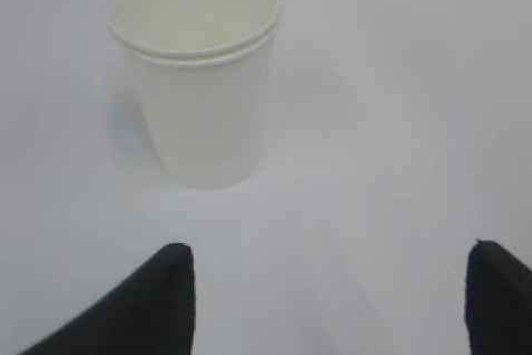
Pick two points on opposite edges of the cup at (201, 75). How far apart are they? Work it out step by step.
Physical span ≈ 5.6 cm
Edge pixels: (132, 68), (269, 82)
Span in the image = √((269 - 132)² + (82 - 68)²) = 138 px
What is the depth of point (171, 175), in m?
0.261
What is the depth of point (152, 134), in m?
0.247
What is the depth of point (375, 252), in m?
0.237
